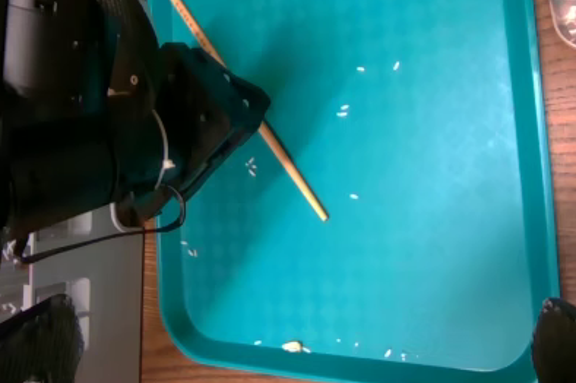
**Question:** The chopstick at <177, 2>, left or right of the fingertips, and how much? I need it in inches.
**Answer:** 4.5 in left.

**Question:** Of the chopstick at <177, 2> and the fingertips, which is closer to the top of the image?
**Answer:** The chopstick at <177, 2>.

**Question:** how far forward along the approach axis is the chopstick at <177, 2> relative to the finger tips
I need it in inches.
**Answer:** Approximately 14.1 in.

